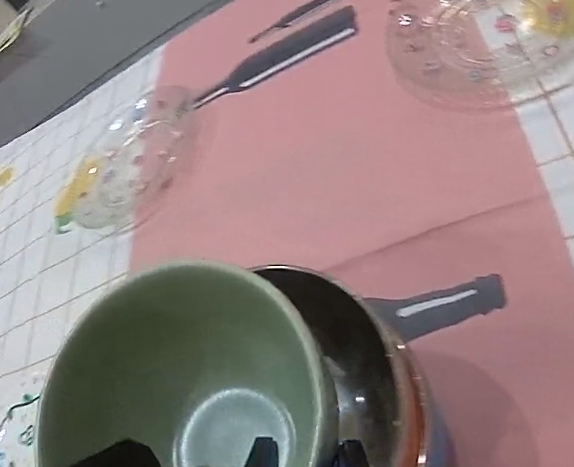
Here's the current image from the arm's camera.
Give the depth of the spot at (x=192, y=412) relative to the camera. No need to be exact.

Around 0.18 metres.

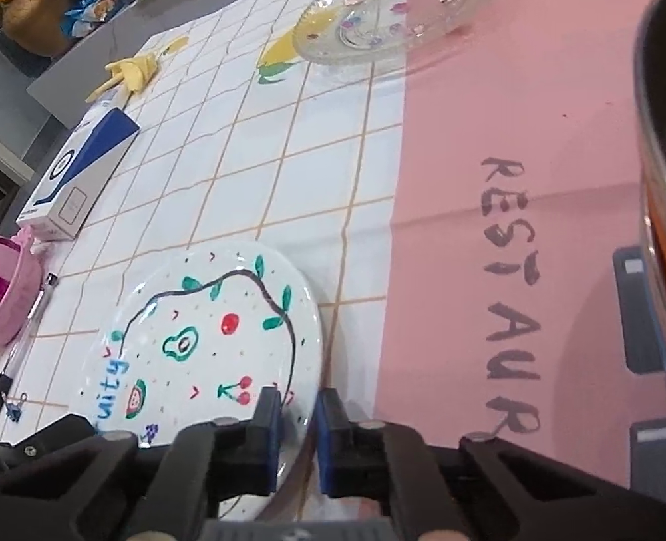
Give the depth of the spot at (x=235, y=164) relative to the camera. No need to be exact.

Around 0.28 metres.

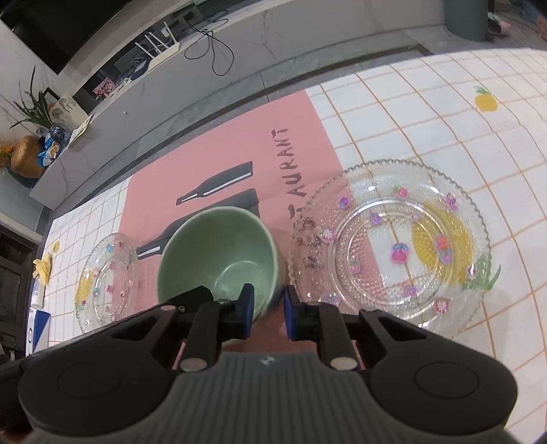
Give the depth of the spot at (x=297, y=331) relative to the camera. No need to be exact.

Around 0.09 metres.

